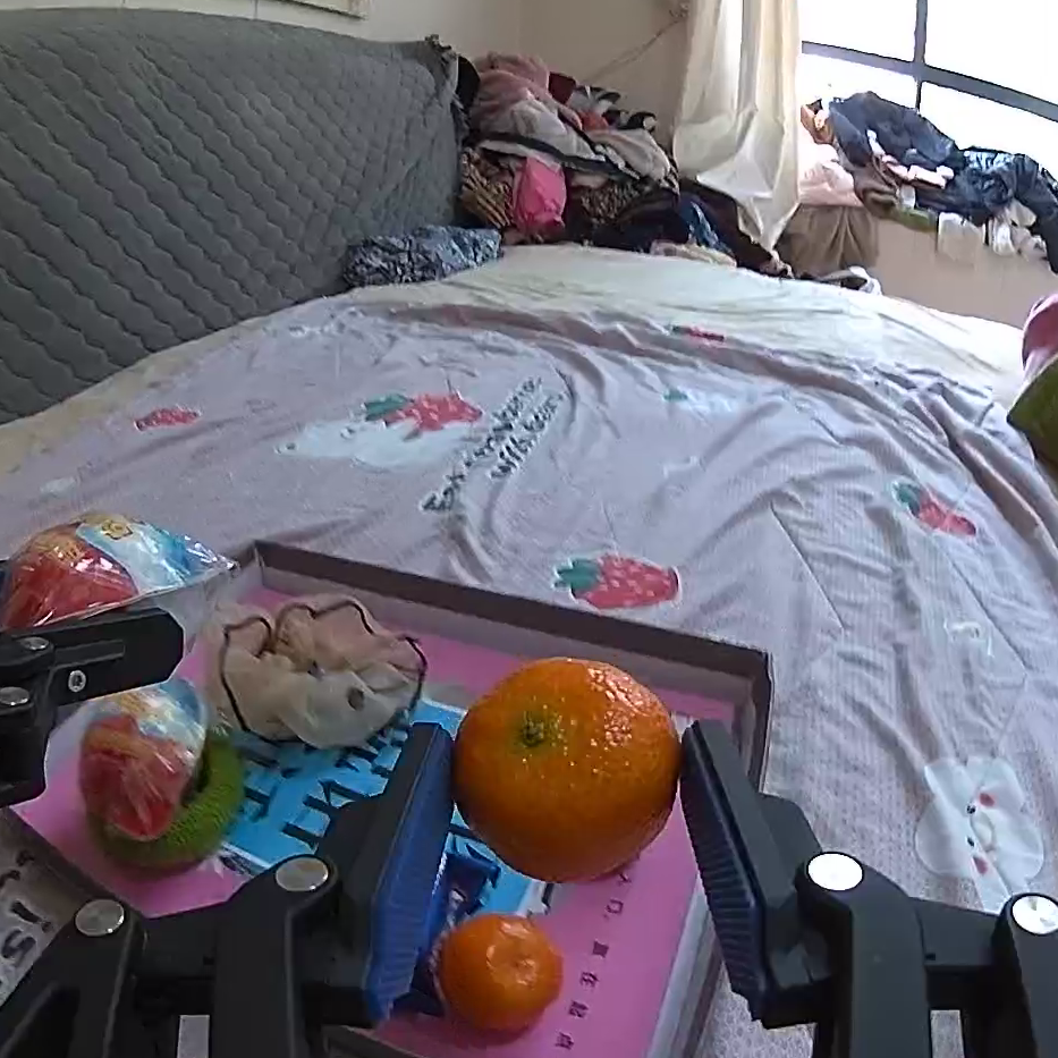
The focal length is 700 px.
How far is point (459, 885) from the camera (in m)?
0.222
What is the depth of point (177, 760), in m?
0.227
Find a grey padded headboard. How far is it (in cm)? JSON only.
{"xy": [57, 194], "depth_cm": 64.4}
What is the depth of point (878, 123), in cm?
233.8
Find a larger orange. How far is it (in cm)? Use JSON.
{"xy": [567, 752], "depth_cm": 10.9}
